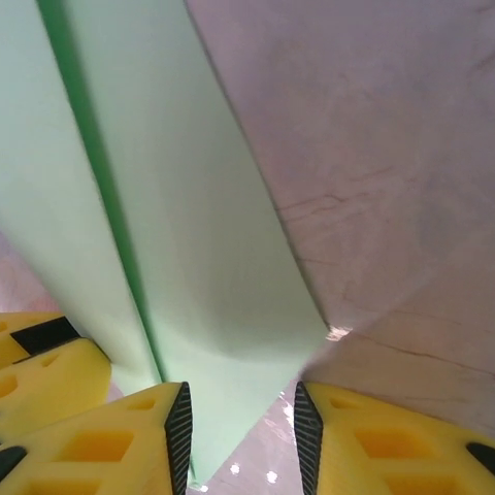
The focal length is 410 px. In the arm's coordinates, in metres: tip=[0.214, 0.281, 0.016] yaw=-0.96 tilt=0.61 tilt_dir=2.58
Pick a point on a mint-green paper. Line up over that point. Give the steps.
Mint-green paper: pixel (232, 320)
Going straight down, the gripper lands at: (260, 374)
Gap right in the image ≈ -0.007 m
Gap up in the image ≈ 0.017 m
Image right, in the arm's axes = (cos(yaw), sin(yaw)) = (cos(-0.96), sin(-0.96)) = (0.574, -0.819)
Image up, in the arm's axes = (-sin(yaw), cos(yaw)) = (0.819, 0.574)
Move = gap right × image right + gap up × image up = -0.007 × (0.574, -0.819) + 0.017 × (0.819, 0.574) = (0.010, 0.015) m
Goal = tip + move = (0.214, 0.281) + (0.010, 0.015) = (0.224, 0.296) m
Distance to move = √(0.010² + 0.015²) = 0.018 m
Lined up already (within 0.02 m)? 0.018 < 0.02, so yes
